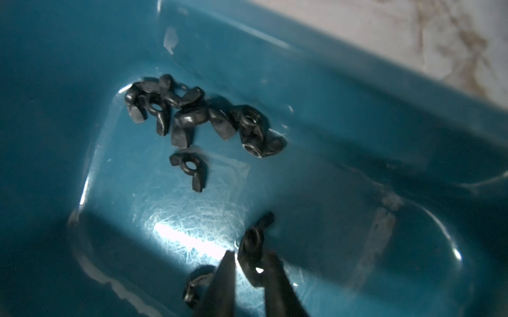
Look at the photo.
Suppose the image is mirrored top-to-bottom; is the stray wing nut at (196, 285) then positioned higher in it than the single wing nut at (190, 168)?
yes

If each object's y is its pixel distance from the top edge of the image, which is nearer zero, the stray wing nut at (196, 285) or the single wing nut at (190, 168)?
the single wing nut

